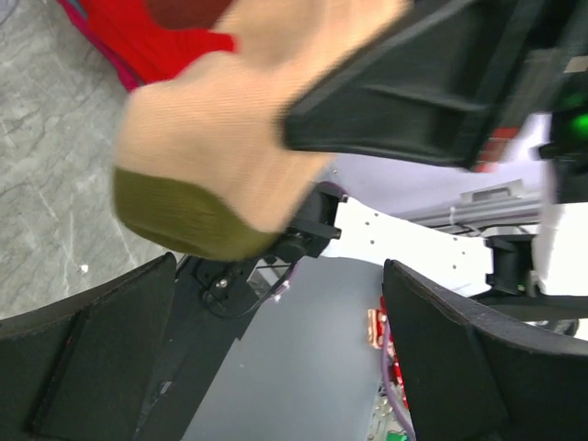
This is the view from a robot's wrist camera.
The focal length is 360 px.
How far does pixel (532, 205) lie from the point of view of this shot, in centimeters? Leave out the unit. 60
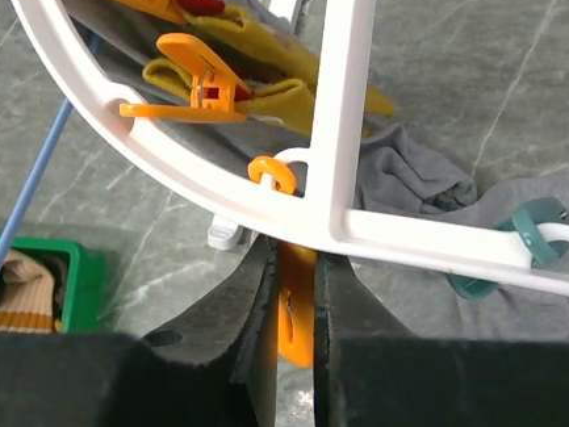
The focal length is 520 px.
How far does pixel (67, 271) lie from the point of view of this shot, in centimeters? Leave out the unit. 60
